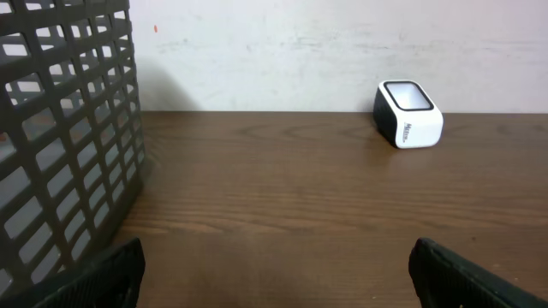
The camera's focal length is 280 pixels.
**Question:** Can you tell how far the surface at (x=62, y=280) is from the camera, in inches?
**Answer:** Close to 2.5 inches.

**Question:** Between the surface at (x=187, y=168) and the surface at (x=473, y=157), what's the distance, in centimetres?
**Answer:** They're about 48.0 centimetres apart.

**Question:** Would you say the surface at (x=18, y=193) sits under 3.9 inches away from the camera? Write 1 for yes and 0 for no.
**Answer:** 0

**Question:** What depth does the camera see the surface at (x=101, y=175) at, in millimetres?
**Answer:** The surface at (x=101, y=175) sits about 264 millimetres away.

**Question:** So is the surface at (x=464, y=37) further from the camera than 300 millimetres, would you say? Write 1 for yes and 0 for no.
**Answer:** 1

